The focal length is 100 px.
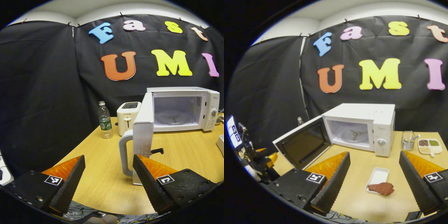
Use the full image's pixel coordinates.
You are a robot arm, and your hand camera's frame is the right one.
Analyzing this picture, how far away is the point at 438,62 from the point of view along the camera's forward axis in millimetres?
374

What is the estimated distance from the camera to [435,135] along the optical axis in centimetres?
42.6

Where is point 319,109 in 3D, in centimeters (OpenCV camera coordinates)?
(-21.1, -3.6, 122.0)

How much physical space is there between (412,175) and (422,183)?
0.076ft

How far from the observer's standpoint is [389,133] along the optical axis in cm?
37.4

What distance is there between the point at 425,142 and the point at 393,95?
0.50m

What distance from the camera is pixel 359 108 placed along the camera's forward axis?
642 mm

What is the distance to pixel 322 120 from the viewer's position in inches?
24.54

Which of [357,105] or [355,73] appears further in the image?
[355,73]

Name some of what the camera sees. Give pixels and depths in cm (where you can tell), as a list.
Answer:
- wire basket (408, 141)
- sectioned dish (429, 145): 36.4 cm
- microwave (360, 123)
- white tray (378, 175): 33.0 cm
- door (303, 144): 52.0 cm

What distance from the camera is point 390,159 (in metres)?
0.41

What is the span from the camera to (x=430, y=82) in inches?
18.81

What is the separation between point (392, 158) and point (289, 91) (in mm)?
1140

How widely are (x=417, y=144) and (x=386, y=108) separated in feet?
1.12

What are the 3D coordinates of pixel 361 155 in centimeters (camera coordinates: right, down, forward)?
(13.0, 28.1, 50.8)

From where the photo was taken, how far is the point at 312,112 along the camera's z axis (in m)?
1.32

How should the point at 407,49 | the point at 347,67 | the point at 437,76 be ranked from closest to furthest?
the point at 437,76 → the point at 407,49 → the point at 347,67

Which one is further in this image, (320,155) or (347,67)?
(347,67)
